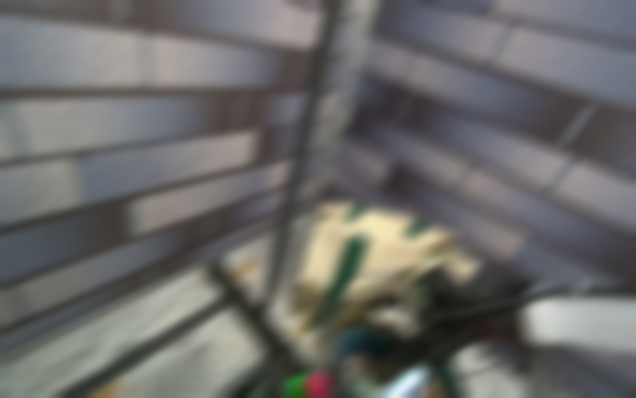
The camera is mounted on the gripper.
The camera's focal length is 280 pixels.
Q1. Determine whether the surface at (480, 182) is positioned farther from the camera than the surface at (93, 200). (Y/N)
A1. Y

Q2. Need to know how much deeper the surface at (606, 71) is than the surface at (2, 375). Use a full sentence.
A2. From the camera, the surface at (606, 71) is more distant than the surface at (2, 375) by 0.122 m.

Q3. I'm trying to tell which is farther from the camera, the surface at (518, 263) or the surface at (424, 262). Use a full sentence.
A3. Of the surface at (518, 263) and the surface at (424, 262), the one sitting further away is the surface at (518, 263).

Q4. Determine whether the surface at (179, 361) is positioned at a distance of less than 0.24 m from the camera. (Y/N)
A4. N

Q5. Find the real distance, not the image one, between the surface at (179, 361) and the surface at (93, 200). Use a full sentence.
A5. In the real scene, the surface at (179, 361) and the surface at (93, 200) are separated by 0.305 m, point to point.

